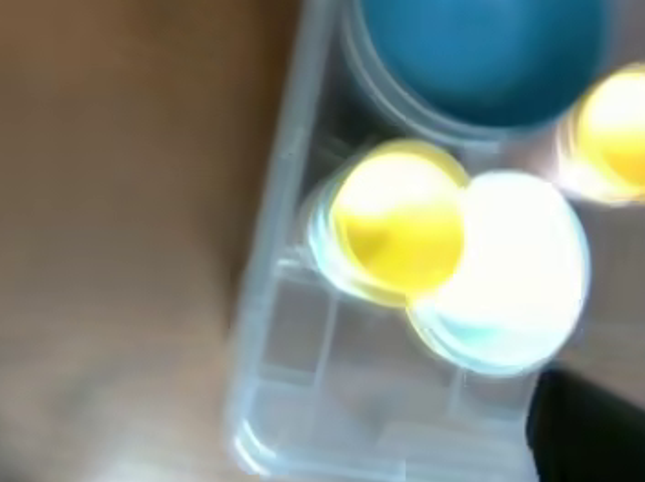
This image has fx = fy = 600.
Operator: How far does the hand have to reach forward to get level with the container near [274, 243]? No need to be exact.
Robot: 0.29 meters.
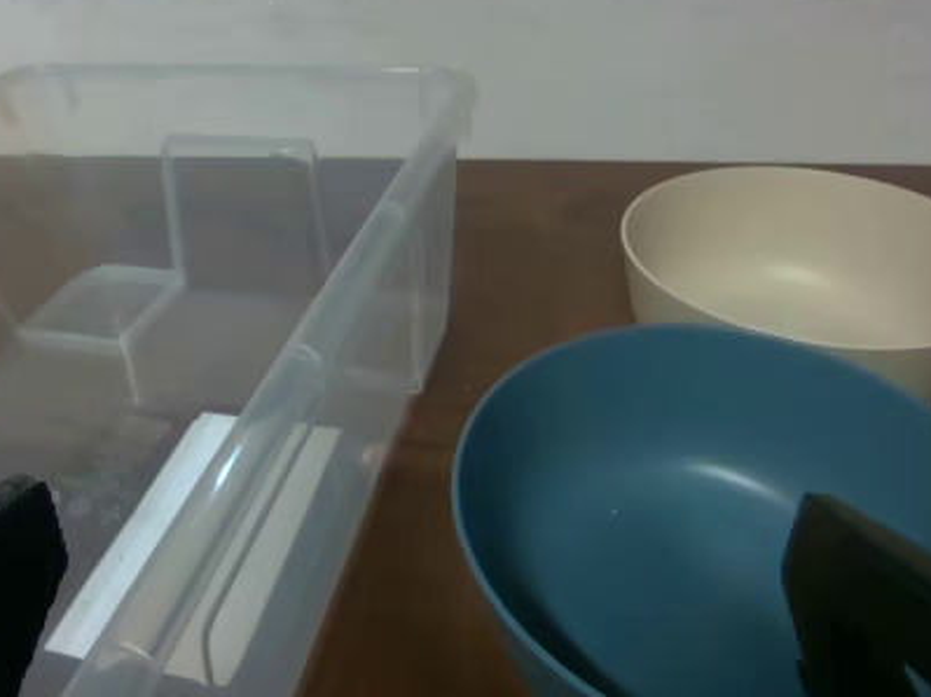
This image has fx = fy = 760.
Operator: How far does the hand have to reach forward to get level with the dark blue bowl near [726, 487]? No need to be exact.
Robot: 0.16 meters.
